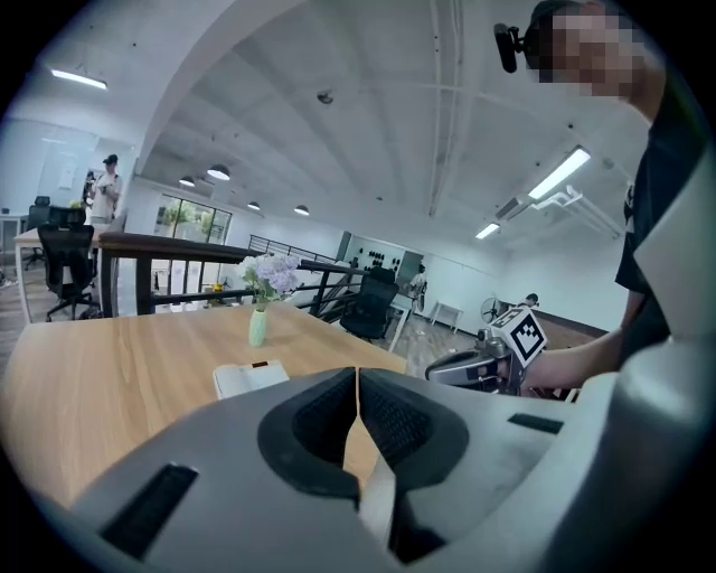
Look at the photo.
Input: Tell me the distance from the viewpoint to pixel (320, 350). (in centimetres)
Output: 62.4
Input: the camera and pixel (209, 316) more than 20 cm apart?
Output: yep
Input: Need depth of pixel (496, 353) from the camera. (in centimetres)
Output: 20.4
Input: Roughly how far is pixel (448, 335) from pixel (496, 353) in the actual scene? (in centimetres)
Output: 479.2
